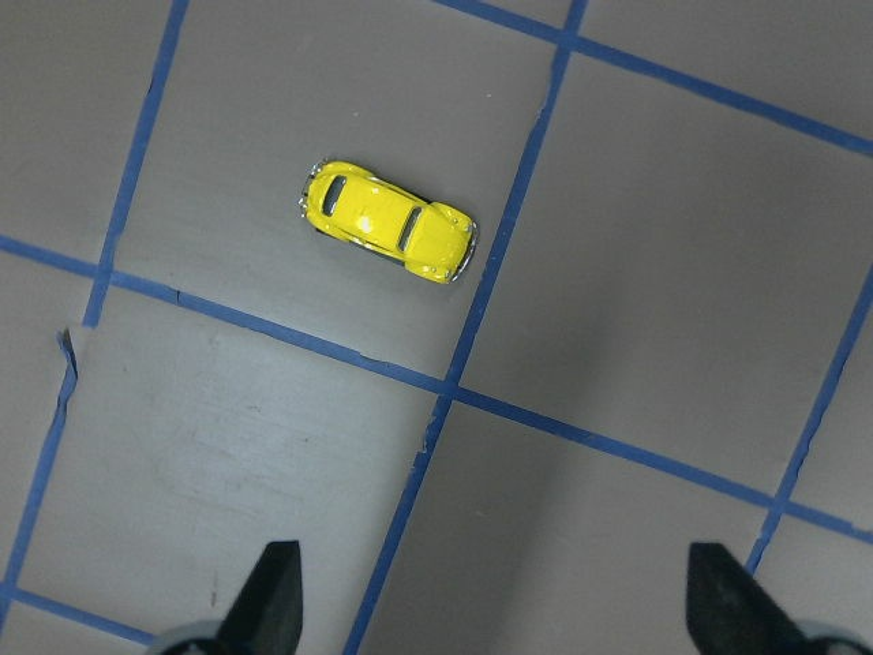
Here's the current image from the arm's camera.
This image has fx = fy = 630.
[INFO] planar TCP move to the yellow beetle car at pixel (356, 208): Left: 6 centimeters, up: 11 centimeters
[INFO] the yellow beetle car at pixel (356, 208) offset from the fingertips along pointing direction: 23 centimeters
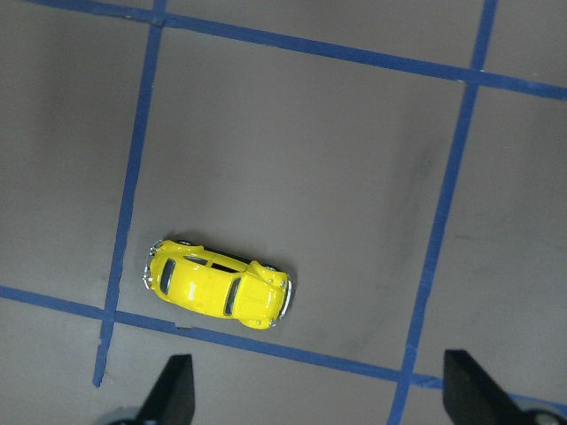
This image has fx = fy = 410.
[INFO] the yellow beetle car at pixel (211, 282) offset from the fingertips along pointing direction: 14 centimeters
